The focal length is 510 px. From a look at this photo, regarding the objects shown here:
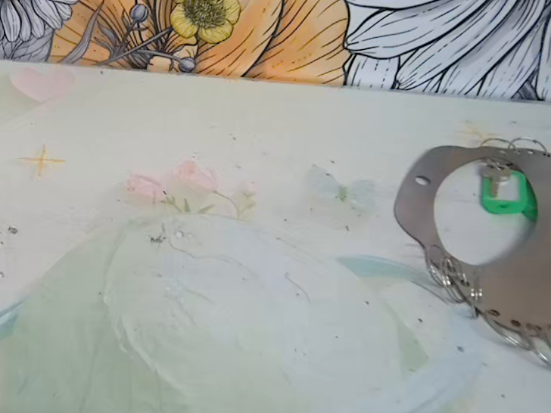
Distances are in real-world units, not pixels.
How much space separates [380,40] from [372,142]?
0.121m

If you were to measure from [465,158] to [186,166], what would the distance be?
0.663 feet

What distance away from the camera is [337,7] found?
0.463m

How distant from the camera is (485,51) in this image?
52.5 centimetres

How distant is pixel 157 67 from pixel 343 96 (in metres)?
0.159

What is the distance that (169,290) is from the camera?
262 millimetres

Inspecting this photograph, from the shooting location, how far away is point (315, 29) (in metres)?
0.471

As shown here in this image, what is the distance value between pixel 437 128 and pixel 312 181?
135 millimetres

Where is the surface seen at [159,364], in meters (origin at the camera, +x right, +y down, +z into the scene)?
(-0.052, 0.067, 0.231)

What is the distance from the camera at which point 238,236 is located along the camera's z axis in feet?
1.003

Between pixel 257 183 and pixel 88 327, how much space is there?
153mm

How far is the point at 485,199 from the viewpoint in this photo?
15.60 inches

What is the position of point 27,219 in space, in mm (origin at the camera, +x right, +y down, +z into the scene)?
(-138, 8, 264)

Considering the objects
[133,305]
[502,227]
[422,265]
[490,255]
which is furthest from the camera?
[502,227]

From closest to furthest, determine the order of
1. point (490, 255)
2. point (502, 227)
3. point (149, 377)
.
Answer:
point (149, 377) → point (490, 255) → point (502, 227)

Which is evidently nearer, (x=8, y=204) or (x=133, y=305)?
(x=133, y=305)

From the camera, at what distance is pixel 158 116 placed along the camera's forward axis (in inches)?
14.60

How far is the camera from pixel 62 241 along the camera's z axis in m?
0.262

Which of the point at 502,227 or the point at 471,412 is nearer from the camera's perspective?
the point at 471,412

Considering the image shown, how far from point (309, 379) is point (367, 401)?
2.5 centimetres

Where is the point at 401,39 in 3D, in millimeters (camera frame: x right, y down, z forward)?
(99, -135, 497)

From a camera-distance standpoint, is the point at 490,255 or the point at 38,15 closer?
the point at 490,255

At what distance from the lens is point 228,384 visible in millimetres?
236
